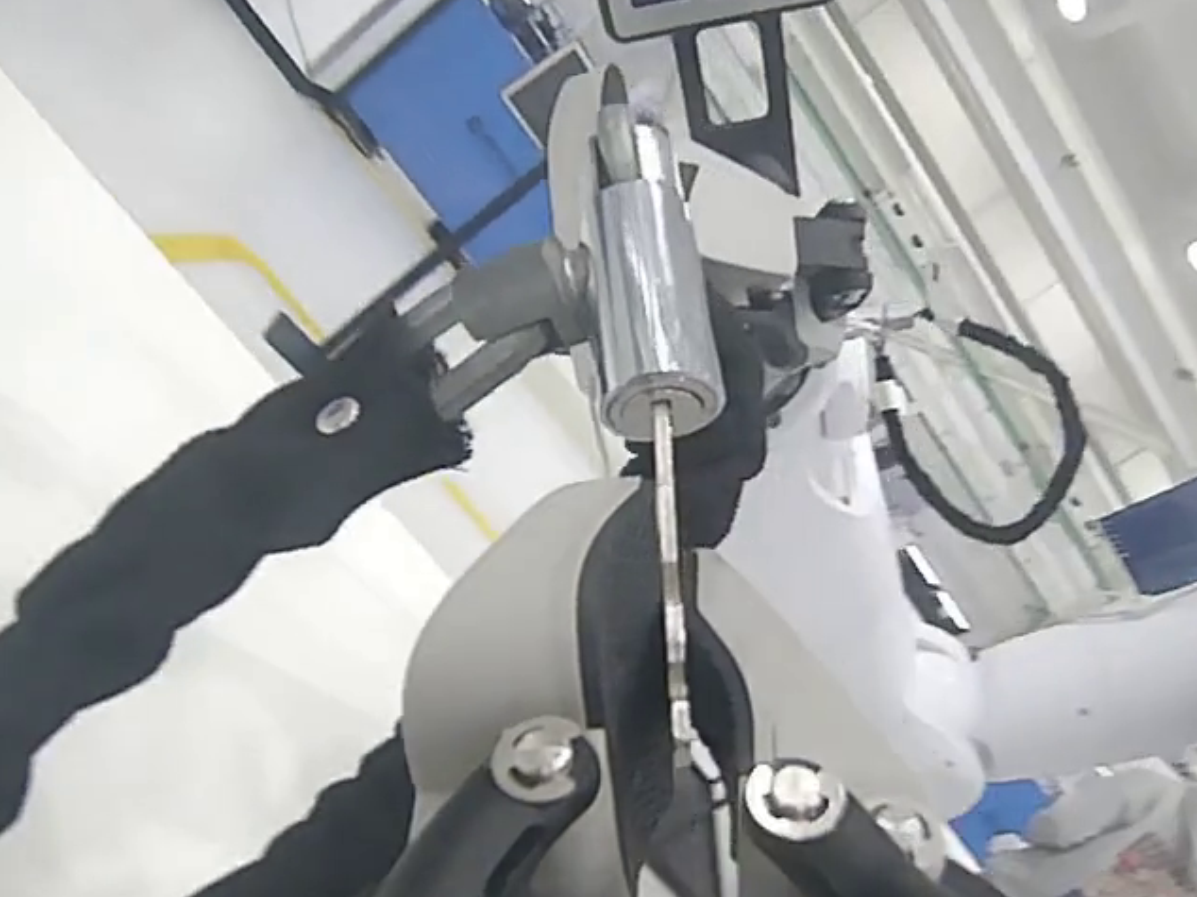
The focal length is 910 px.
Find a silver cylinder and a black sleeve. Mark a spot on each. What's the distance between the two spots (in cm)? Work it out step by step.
Silver cylinder: pixel (644, 252), depth ~ 13.0 cm
Black sleeve: pixel (267, 459), depth ~ 15.4 cm
Difference in the image plane ~ 7.1 cm
Depth difference = 15.4 - 13.0 = 2.4 cm
Total distance = sqrt(difference in the image plane**2 + depth difference**2) = sqrt(7.1**2 + 2.4**2) = 7.5 cm
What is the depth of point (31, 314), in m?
0.458
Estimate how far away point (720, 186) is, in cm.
17.5
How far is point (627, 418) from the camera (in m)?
0.133
